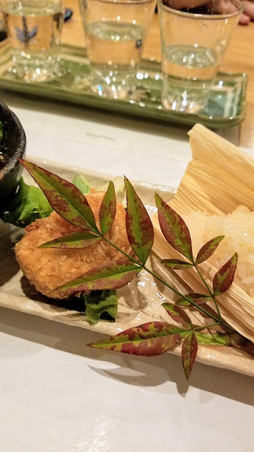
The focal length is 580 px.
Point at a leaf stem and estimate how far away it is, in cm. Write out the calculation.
Pixel: (169, 286)
Endpoints: (99, 232), (235, 331)
Size in the image = √((235 - 99)² + (331 - 232)²) = 168 px
Real size ≈ 8.7 cm
Distance = focal length · real size / size in the image = 580 · 8.7 / 168 = 30.0 cm
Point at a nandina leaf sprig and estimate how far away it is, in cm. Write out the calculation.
Pixel: (135, 263)
Endpoints: (22, 160), (213, 344)
Size in the image = √((213 - 22)² + (344 - 160)²) = 265 px
Real size ≈ 13.5 cm
Distance = focal length · real size / size in the image = 580 · 13.5 / 265 = 29.5 cm
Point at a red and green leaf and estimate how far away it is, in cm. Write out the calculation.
Pixel: (144, 340)
Endpoints: (88, 345), (184, 333)
Size in the image = √((184 - 88)² + (345 - 333)²) = 97 px
Real size ≈ 4.6 cm
Distance = focal length · real size / size in the image = 580 · 4.6 / 97 = 27.5 cm
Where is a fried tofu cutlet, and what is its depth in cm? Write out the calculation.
Pixel: (65, 259)
Endpoints: (22, 269), (125, 224)
Size in the image = √((125 - 22)² + (269 - 224)²) = 112 px
Real size ≈ 6.0 cm
Distance = focal length · real size / size in the image = 580 · 6.0 / 112 = 31.1 cm
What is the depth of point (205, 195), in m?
0.374
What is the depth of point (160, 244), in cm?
34.7
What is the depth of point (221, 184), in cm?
36.9
